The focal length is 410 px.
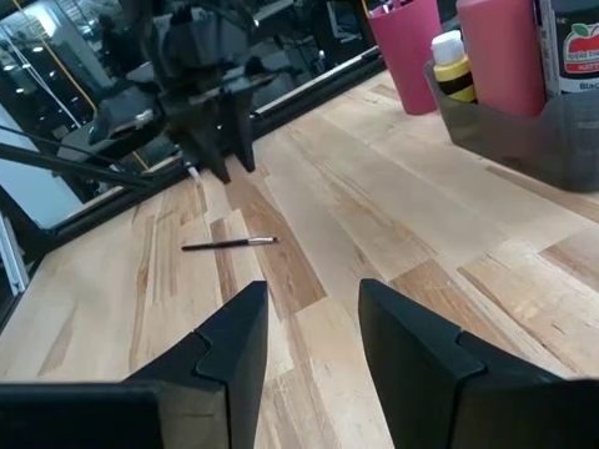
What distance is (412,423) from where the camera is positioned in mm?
74

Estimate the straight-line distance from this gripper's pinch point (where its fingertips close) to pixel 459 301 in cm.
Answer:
19.1

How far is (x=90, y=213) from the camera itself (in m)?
0.75

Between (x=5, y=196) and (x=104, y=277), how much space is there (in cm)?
30.2

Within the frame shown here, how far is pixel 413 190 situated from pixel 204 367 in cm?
36.0

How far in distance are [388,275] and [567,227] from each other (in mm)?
125

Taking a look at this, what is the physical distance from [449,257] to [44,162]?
0.66 metres

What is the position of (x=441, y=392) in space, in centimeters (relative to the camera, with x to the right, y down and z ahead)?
(2.2, 2.6, 6.4)

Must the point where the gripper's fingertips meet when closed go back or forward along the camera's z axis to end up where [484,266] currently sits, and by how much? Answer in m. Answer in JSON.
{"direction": "forward", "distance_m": 0.175}

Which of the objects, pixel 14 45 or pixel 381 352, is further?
pixel 14 45

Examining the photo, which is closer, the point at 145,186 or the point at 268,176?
the point at 268,176

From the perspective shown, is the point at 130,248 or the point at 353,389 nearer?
the point at 353,389

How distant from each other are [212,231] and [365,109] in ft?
0.99

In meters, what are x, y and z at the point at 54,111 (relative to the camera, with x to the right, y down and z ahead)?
(-2.159, -0.995, 3.456)

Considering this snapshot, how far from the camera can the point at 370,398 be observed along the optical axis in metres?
0.24

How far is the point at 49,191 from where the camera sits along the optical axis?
124.81 inches

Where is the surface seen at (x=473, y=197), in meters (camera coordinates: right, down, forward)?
(0.147, -0.023, 0.349)

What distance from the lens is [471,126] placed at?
0.38 metres

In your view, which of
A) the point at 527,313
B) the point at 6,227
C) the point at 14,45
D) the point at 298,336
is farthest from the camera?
the point at 14,45

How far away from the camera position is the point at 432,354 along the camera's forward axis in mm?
66

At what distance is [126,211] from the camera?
717 millimetres

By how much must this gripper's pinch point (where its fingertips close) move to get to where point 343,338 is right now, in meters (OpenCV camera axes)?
(0.025, 0.061, 0.174)

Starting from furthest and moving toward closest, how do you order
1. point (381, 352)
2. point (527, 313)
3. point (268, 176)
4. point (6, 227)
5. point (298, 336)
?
1. point (6, 227)
2. point (268, 176)
3. point (298, 336)
4. point (527, 313)
5. point (381, 352)

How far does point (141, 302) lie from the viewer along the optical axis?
1.439 feet

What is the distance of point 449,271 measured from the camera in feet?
0.96

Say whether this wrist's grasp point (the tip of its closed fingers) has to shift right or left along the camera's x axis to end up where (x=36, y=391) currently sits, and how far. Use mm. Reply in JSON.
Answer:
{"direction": "left", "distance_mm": 29}

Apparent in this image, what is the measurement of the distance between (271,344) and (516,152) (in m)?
0.25
